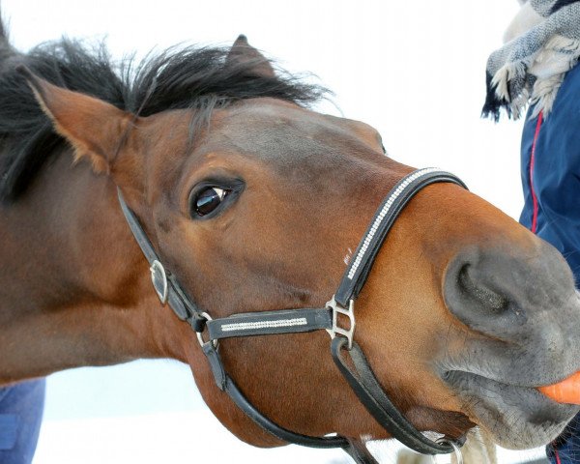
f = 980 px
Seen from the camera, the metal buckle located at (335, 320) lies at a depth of 102.2 cm.
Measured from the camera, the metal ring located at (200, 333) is 114.8 cm away.
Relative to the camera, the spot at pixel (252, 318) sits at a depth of 109.2 cm.
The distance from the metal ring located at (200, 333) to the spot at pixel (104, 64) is 41.5 cm.
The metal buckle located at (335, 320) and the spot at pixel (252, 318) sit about 11.4 cm from each other.
